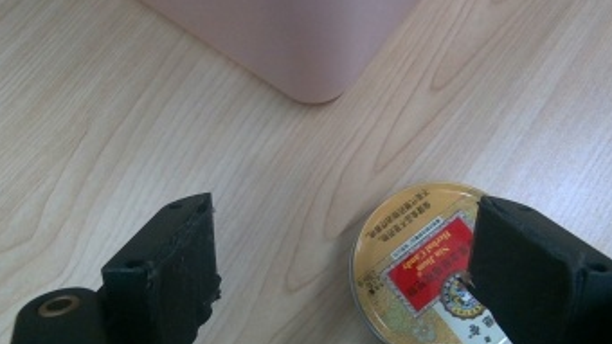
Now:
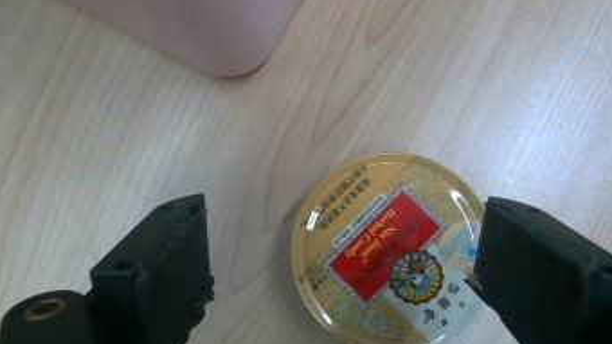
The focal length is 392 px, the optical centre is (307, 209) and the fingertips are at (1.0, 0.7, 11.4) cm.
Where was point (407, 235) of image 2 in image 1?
[459, 255]
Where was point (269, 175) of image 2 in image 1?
[332, 192]
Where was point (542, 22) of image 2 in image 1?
[586, 92]
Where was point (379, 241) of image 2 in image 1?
[433, 258]
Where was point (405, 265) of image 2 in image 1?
[455, 283]
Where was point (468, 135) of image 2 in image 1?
[515, 180]
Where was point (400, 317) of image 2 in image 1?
[447, 330]
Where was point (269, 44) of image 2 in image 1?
[351, 77]
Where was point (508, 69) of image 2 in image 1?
[553, 127]
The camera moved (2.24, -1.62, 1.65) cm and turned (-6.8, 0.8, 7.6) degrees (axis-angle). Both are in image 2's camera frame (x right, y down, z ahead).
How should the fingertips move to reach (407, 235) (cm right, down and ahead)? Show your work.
Match in image 1: (459, 255)
Lens distortion: small
Without the rotation = (459, 255) rotated by (6.8, -0.8, -7.6) degrees = (454, 188)
Parallax in x = 454 - 407 = 47 px
Pixels from centre = 454 - 307 = 147 px
Depth = (focal length * move right - pixels from centre * move ahead) / parallax = (392 * 2.24 - 147 * 1.65) / 47 = (878.08 - 242.55) / 47 = 635.53 / 47 = 13.5 cm
Right of the camera = (x - centre x) * depth / focal length = (407 - 307) * 13.5 / 392 = 3.4 cm
Down from the camera = (y - centre y) * depth / focal length = (235 - 209) * 13.5 / 392 = 0.9 cm
Offset = (right, down, depth) - fingertips = (3.4, 0.9, 13.5) - (1.0, 0.7, 11.4) = (2.4, 0.2, 2.1) cm
If I closed now, would that point be between the fingertips? no
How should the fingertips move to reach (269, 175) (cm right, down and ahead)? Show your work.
Match in image 1: (332, 192)
Lens distortion: small
Without the rotation = (332, 192) rotated by (6.8, -0.8, -7.6) degrees = (321, 142)
Parallax in x = 321 - 269 = 52 px
Pixels from centre = 321 - 307 = 14 px
Depth = (focal length * move right - pixels from centre * move ahead) / parallax = (392 * 2.24 - 14 * 1.65) / 52 = (878.08 - 23.1) / 52 = 854.98 / 52 = 16.4 cm
Right of the camera = (x - centre x) * depth / focal length = (269 - 307) * 16.4 / 392 = -1.6 cm
Down from the camera = (y - centre y) * depth / focal length = (175 - 209) * 16.4 / 392 = -1.4 cm
Offset = (right, down, depth) - fingertips = (-1.6, -1.4, 16.4) - (1.0, 0.7, 11.4) = (-2.6, -2.1, 5.0) cm
If I closed now, would that point be between the fingertips? no
